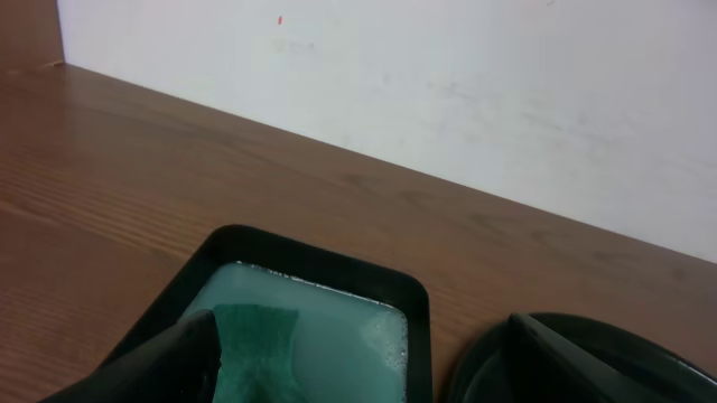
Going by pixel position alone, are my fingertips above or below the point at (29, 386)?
above
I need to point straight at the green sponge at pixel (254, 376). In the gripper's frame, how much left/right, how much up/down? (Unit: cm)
6.7 left, 12.4 down
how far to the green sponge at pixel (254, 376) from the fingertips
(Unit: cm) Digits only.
16.3
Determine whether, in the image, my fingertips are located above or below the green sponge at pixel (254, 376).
above
